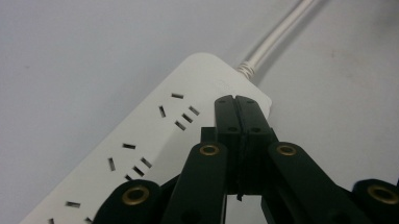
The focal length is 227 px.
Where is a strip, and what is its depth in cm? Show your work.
Location: (153, 136)
Endpoints: (25, 217), (244, 76)
Span in the image = sqrt((244 - 25)^2 + (217 - 76)^2) = 260 px
Actual span ≈ 14.8 cm
Depth = focal length * actual span / span in the image = 227 * 14.8 / 260 = 12.9 cm
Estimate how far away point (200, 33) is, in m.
0.195
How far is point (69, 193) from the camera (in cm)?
12.3
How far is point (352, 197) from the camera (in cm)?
6.2
